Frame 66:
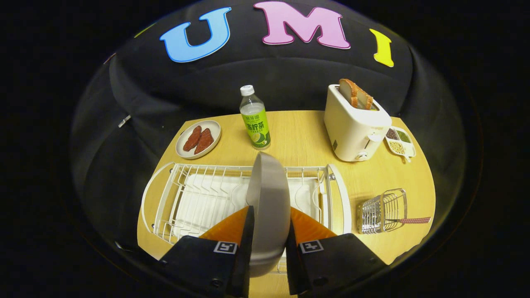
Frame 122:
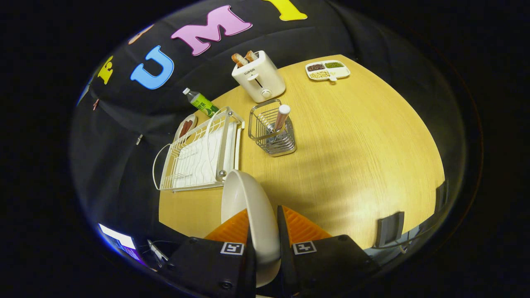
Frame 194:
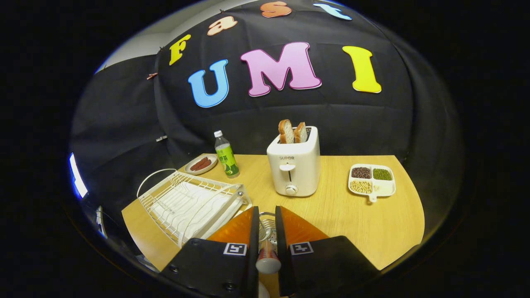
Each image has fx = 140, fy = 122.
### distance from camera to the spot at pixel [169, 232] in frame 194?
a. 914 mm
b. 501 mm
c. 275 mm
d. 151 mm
c

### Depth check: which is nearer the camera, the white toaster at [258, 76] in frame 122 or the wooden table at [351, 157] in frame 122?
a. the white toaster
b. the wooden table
b

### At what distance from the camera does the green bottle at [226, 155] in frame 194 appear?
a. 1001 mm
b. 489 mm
b

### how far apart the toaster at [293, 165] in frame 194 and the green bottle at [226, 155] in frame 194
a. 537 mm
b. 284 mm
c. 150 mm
b

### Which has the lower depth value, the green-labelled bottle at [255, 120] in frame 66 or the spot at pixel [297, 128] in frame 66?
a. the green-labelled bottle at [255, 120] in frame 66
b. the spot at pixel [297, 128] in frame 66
a

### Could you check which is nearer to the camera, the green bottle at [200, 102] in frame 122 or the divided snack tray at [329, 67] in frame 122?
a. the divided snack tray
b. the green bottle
a

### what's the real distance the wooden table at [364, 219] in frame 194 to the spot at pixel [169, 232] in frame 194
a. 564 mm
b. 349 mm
a

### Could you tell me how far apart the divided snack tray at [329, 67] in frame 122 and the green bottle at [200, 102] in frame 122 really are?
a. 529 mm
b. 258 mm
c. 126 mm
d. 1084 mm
a

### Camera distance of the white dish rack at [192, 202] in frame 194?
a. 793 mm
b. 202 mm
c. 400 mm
c

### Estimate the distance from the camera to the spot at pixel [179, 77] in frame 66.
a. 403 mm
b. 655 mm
a

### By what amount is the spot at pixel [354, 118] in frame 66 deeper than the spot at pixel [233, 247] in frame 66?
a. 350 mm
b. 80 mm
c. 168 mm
c

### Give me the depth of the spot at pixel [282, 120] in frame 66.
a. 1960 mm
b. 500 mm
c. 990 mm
b

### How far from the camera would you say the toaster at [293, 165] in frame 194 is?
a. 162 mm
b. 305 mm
b

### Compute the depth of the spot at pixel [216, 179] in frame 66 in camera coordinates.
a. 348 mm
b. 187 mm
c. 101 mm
a

